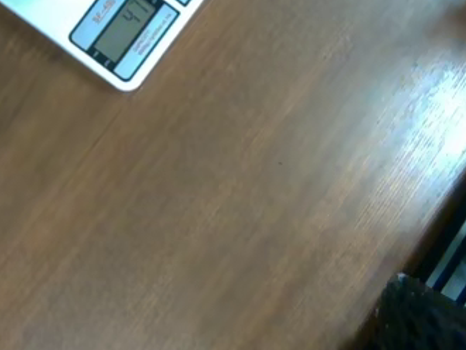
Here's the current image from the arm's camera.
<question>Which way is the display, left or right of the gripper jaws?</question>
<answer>left</answer>
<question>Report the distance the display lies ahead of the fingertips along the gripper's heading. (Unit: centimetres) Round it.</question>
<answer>28 centimeters</answer>
